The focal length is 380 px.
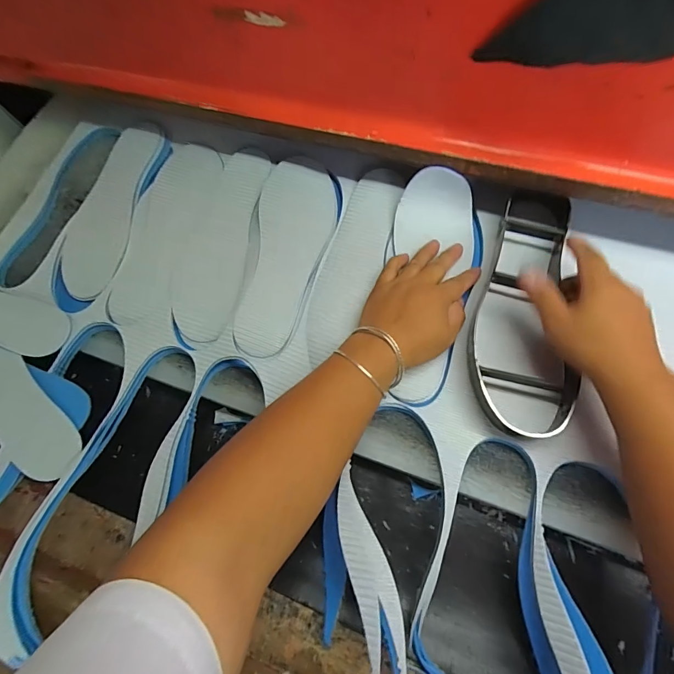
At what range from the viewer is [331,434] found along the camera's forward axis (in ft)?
0.971

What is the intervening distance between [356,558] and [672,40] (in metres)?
0.430

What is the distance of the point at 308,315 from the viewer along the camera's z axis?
1.359ft

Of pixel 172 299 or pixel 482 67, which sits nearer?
pixel 482 67

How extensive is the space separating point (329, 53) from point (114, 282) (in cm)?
34.0

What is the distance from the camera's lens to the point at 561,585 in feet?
0.980

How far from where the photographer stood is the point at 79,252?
45.3 cm

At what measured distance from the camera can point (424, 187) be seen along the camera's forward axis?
0.427 metres

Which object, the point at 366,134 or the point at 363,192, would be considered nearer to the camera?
the point at 366,134

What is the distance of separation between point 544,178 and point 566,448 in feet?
0.847

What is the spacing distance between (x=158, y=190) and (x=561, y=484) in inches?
22.00

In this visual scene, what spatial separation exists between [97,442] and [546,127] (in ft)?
1.710

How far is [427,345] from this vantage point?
35.5cm

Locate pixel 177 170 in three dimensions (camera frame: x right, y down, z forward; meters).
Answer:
(-0.211, -0.219, 0.502)

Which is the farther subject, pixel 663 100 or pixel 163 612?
pixel 663 100

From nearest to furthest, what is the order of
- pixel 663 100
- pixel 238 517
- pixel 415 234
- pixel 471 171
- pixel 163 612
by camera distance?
pixel 163 612 → pixel 238 517 → pixel 663 100 → pixel 471 171 → pixel 415 234

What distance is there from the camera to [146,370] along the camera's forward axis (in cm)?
41.7

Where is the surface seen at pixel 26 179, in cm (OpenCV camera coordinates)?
(-43.1, -21.9, 52.7)

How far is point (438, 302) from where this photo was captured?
0.369 meters

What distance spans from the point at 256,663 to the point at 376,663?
0.131 m

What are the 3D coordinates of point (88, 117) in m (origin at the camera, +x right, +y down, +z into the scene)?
(-0.361, -0.320, 0.553)

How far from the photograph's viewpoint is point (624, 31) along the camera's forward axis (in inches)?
10.00

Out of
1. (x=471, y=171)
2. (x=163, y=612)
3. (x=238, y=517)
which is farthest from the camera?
(x=471, y=171)
